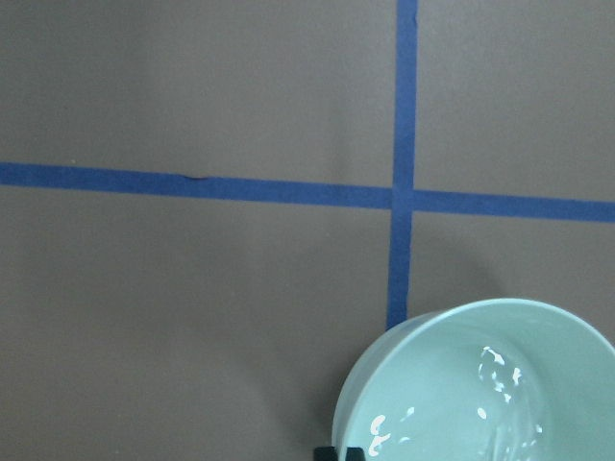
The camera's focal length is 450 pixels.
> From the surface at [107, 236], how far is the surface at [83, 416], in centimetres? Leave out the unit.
8.0
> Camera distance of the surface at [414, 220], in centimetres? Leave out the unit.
20.9
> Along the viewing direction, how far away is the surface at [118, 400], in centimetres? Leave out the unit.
19.8
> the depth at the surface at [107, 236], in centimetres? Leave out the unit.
19.8
